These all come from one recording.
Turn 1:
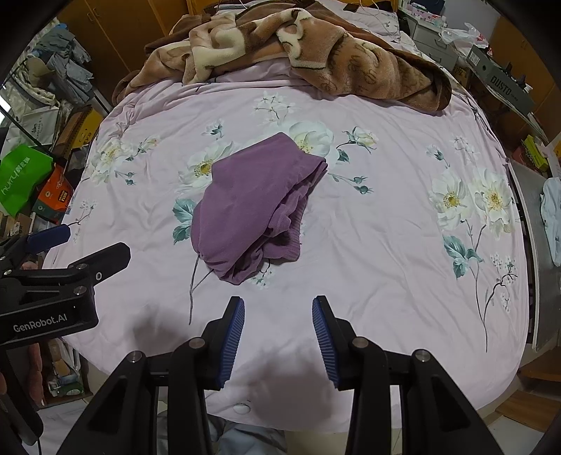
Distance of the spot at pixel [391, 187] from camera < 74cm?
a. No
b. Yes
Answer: b.
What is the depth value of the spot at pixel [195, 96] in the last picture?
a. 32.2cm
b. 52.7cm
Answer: b.
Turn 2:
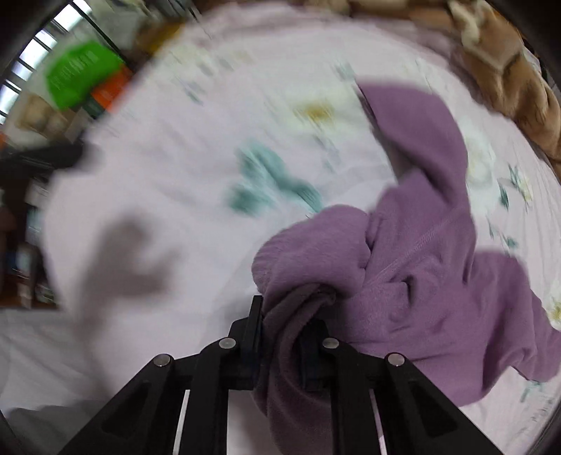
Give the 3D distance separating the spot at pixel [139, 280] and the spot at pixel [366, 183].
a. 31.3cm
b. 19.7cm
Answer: a.
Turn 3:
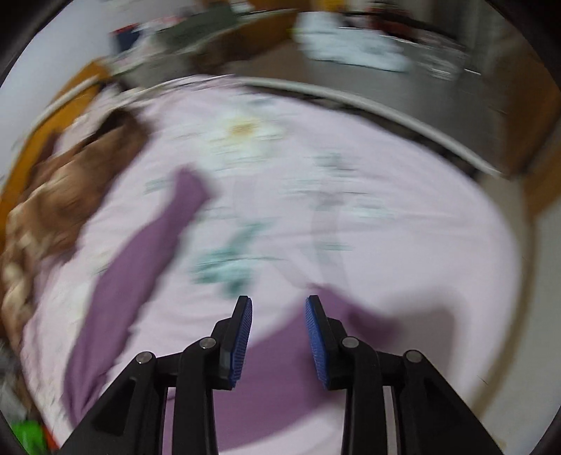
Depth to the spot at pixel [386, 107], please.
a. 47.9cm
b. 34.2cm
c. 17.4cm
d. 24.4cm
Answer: d.
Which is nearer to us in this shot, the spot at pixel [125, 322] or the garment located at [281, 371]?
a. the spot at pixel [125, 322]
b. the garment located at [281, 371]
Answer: b.
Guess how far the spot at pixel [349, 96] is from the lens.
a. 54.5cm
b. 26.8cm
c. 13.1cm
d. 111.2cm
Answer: b.
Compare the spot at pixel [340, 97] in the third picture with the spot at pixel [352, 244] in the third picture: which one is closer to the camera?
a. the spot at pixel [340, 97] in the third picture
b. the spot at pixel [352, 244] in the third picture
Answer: b.
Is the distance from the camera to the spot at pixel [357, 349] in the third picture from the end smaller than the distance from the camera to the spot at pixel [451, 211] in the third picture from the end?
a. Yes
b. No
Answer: a.
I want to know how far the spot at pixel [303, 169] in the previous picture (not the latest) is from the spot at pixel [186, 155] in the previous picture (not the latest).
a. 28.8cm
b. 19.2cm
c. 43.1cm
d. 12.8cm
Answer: b.
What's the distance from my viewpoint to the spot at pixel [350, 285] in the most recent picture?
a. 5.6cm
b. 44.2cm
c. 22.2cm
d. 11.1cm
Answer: c.
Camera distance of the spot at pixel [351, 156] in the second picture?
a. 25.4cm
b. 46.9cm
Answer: a.
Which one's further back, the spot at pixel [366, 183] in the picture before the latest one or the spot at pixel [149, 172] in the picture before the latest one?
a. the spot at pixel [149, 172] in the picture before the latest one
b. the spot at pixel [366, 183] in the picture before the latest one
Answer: a.
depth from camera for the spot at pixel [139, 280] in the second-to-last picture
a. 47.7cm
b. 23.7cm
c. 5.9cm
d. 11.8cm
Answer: b.
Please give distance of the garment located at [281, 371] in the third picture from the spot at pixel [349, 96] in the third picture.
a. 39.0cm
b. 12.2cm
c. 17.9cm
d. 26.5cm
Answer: a.
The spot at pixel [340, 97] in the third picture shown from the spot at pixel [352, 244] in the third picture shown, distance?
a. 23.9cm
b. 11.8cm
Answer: a.
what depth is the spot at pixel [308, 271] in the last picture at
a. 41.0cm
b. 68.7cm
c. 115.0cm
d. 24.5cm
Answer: d.
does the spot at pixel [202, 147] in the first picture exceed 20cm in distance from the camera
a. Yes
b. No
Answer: a.
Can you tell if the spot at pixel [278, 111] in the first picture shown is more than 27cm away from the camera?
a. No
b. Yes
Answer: b.
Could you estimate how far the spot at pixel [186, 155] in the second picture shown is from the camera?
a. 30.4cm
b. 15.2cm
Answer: a.
